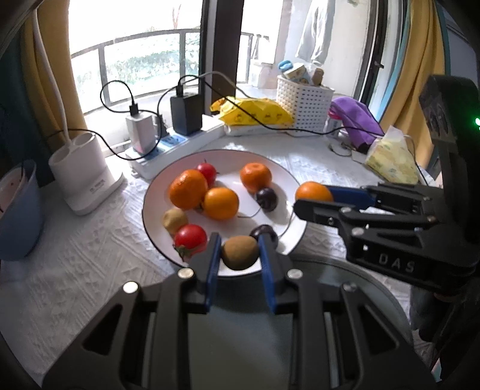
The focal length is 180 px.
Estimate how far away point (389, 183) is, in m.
0.13
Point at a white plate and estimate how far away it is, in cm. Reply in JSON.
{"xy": [229, 163], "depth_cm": 25.0}
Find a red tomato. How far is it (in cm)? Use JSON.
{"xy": [190, 240], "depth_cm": 14.7}
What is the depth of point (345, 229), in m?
0.09
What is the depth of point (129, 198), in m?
0.21
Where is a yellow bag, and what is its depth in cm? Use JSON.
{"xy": [265, 110], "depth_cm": 31.4}
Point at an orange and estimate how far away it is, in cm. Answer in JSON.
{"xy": [187, 191], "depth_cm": 18.0}
